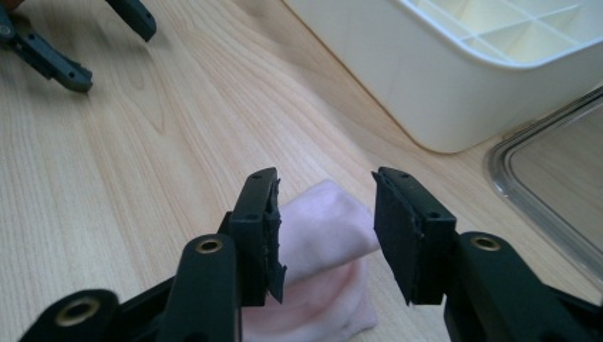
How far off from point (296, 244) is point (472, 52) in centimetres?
12.2

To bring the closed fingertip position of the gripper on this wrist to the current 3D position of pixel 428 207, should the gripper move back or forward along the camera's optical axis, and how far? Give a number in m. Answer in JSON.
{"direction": "back", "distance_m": 0.038}

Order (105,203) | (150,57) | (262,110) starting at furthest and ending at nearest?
(150,57) > (262,110) > (105,203)

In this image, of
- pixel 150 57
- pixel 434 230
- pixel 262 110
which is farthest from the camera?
pixel 150 57

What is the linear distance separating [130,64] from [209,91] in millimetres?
73

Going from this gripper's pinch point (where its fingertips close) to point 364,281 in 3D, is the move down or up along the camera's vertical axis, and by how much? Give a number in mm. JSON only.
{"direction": "down", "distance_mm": 47}

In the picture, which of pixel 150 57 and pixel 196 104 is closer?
pixel 196 104

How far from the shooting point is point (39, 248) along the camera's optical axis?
156 millimetres

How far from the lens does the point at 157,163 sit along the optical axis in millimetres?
190

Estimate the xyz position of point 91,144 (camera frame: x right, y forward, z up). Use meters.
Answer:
(-0.133, 0.195, 0.017)

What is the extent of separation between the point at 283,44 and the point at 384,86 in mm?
106

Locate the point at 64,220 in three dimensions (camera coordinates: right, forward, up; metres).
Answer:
(-0.127, 0.165, -0.027)

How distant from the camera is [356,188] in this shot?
0.624 ft

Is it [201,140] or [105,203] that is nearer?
[105,203]

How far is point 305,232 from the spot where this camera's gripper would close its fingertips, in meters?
0.022

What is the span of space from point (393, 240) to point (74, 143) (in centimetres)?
20.5

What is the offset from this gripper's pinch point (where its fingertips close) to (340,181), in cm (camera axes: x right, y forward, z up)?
(1.6, 8.0, 0.0)

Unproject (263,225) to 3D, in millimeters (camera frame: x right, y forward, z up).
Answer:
(-9, 72, -13)

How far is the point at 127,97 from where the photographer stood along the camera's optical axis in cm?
22.2

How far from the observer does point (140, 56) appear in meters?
0.250

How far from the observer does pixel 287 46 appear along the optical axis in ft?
0.893

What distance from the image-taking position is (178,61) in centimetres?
24.9

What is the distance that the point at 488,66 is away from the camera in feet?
0.472

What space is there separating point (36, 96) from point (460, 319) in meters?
0.281

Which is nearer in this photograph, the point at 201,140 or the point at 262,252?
the point at 262,252

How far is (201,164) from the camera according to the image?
19.2 cm

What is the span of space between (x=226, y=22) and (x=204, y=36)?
0.030m
